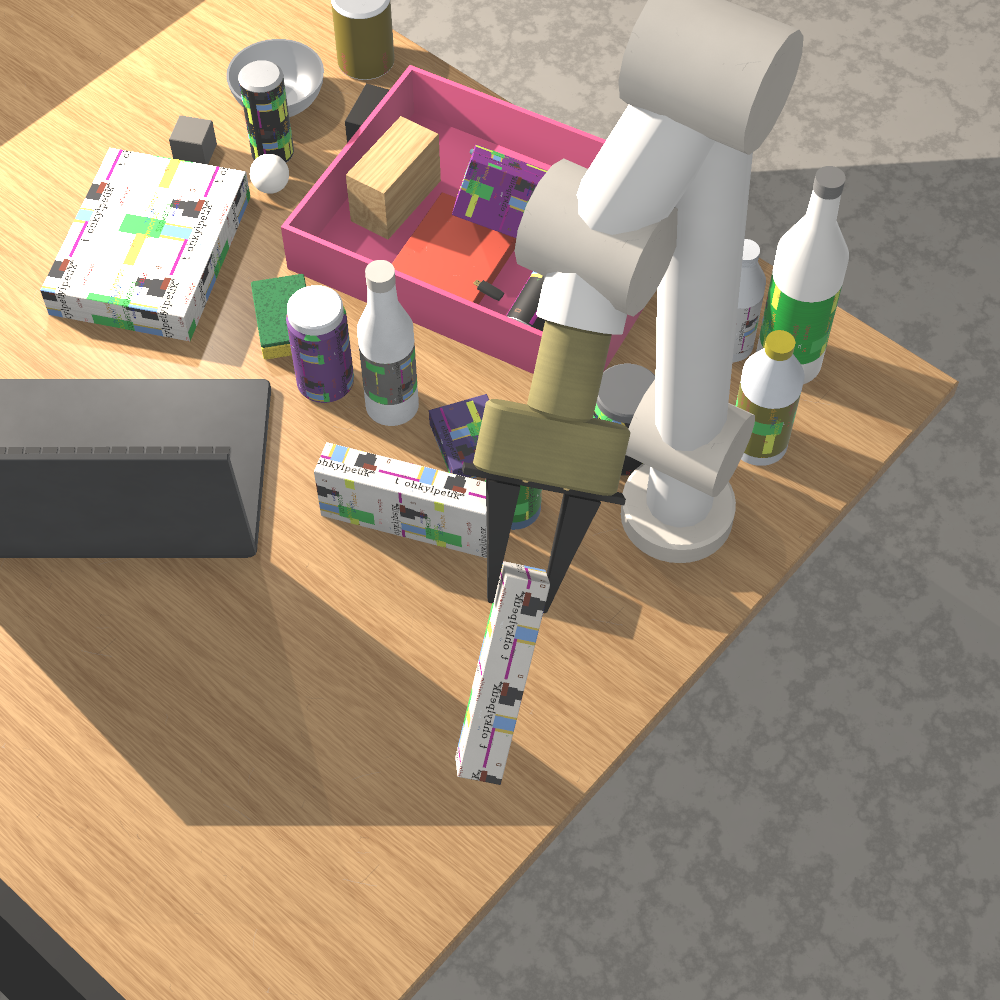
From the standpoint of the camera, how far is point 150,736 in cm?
172.6

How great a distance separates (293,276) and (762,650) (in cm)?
113.3

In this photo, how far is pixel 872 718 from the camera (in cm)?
271.3

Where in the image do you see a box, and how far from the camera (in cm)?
[402, 499], 178.6 cm

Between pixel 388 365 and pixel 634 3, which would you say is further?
pixel 634 3

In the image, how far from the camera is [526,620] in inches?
55.40

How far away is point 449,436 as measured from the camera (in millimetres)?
1888

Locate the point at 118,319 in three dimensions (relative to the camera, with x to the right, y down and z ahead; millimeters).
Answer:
(-440, -208, 1990)

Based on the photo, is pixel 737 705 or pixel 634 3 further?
pixel 634 3

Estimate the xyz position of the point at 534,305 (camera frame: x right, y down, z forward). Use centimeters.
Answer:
(3.9, -22.0, 194.5)

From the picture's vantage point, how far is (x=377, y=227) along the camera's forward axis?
2066 millimetres

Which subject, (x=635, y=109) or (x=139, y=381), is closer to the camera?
(x=635, y=109)

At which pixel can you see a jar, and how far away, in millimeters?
(320, 343), 1849 millimeters

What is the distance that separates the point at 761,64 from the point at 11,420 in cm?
105.8

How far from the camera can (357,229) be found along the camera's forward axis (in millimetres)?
2082

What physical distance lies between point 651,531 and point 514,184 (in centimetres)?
44.6

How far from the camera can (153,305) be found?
1.965 meters

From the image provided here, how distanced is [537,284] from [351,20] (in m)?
0.455

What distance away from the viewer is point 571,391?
1.363 metres
